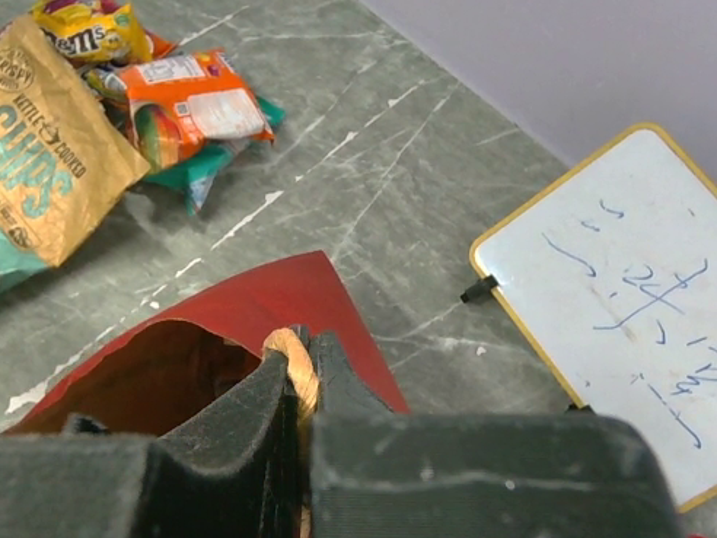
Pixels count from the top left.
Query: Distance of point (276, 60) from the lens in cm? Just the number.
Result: 67.2
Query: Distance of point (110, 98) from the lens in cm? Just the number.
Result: 52.2
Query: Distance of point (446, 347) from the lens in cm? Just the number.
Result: 56.1
